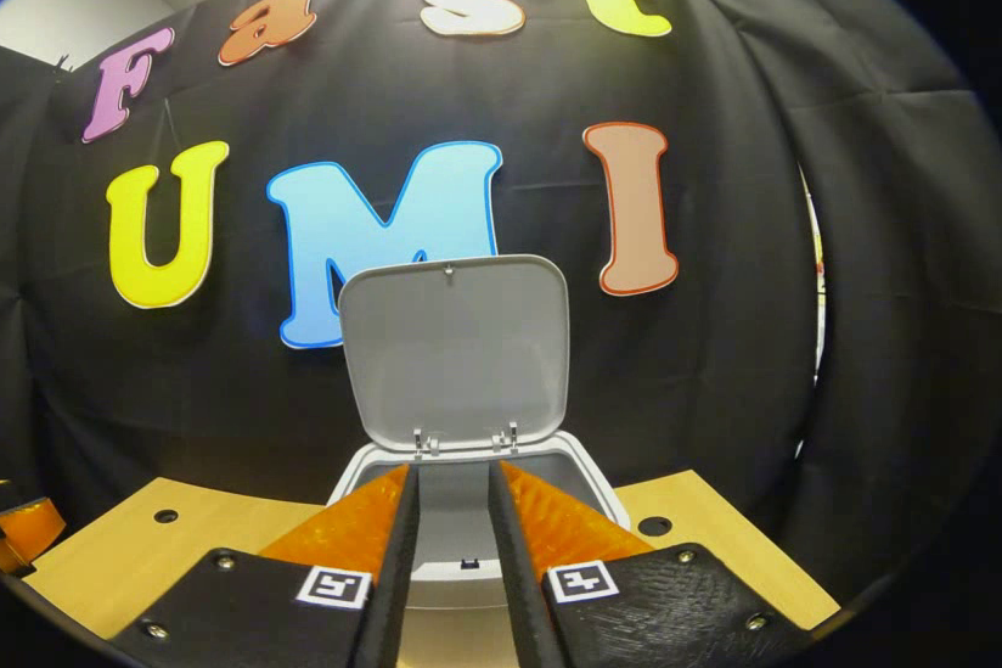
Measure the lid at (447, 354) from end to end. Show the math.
True span ≈ 18.9 cm
Edge pixels: (346, 363), (568, 345)
Span in pixels = √((568 - 346)² + (363 - 345)²) = 223 px
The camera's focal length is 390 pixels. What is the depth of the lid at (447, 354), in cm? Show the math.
Depth = focal length × true span / span in pixels = 390 × 18.9 / 223 = 33.1 cm
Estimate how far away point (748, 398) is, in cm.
49.7
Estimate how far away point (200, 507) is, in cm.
54.3
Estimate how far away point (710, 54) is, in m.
0.456
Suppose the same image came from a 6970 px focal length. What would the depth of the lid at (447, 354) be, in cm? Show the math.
Depth = focal length × true span / span in pixels = 6970 × 18.9 / 223 = 590.7 cm
